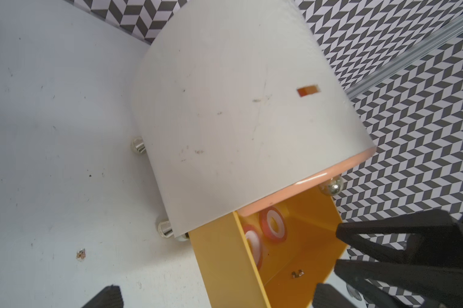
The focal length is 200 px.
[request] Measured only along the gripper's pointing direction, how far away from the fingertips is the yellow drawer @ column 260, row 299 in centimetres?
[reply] 3.5
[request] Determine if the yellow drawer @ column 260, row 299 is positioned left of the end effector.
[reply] no
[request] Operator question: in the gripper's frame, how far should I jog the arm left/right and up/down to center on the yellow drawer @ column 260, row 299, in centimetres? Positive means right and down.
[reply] [4.4, 6.5]
